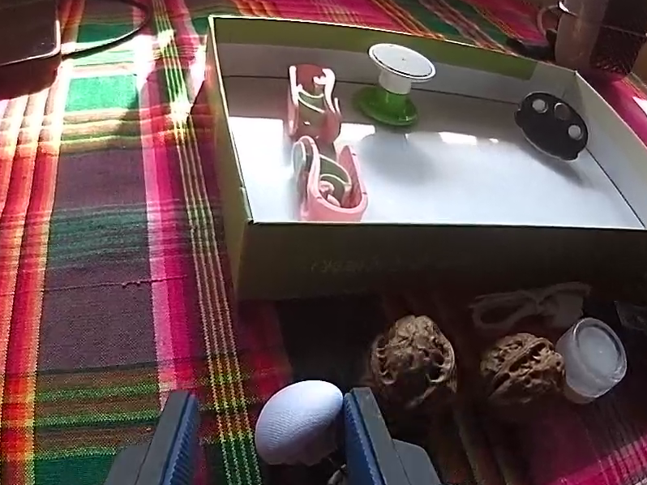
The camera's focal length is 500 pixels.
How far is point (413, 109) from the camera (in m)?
0.245
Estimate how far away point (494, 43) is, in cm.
37.5
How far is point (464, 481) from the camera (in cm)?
13.0
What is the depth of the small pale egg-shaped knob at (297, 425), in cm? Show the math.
True size ≈ 2.1 cm
Endpoints: (293, 466), (303, 381)
Size in the image = √((303 − 293)² + (466 − 381)²) = 86 px
Distance = focal length × true size / size in the image = 500 × 2.1 / 86 = 12.2 cm
